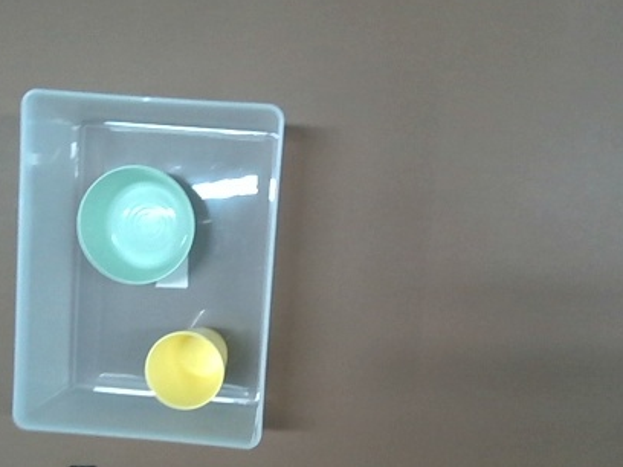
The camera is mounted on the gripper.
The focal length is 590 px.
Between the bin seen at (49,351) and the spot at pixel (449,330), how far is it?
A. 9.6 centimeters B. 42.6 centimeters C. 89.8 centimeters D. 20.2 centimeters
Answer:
B. 42.6 centimeters
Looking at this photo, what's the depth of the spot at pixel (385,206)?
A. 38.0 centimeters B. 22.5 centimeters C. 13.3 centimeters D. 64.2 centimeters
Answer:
D. 64.2 centimeters
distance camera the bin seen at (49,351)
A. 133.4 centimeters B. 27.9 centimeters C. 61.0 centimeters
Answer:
C. 61.0 centimeters
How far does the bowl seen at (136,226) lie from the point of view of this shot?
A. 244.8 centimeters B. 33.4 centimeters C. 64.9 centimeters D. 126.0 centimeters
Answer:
C. 64.9 centimeters
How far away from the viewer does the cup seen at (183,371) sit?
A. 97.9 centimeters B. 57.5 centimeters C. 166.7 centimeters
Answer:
B. 57.5 centimeters
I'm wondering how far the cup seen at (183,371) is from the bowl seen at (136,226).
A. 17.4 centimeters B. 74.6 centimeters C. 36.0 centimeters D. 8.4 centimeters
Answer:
A. 17.4 centimeters
